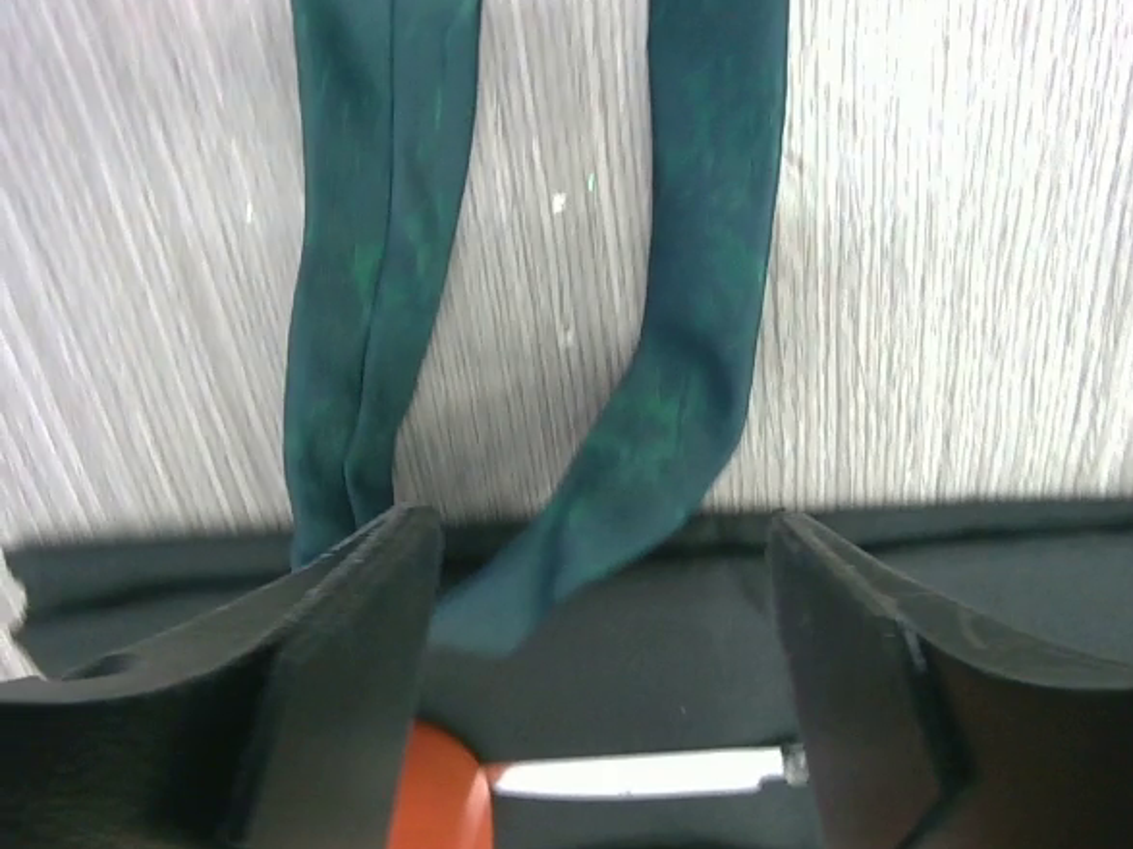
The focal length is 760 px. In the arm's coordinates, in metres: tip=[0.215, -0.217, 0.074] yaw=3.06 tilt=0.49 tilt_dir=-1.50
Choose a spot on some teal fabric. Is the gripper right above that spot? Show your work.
Teal fabric: at (663, 438)
Spot straight below the gripper: (621, 420)
Gap right in the image ≈ 0.011 m
Gap up in the image ≈ -0.004 m
Image right, in the arm's axes = (cos(yaw), sin(yaw)) = (cos(3.06), sin(3.06)) = (-0.997, 0.082)
Image up, in the arm's axes = (-sin(yaw), cos(yaw)) = (-0.082, -0.997)
Move = gap right × image right + gap up × image up = 0.011 × (-0.997, 0.082) + (-0.004) × (-0.082, -0.997) = (-0.011, 0.005) m
Target = tip + move = (0.215, -0.217) + (-0.011, 0.005) = (0.204, -0.212) m
Distance to move = √((-0.011)² + 0.005²) = 0.012 m
Lined up (within 0.02 m)? 0.012 < 0.02, so yes
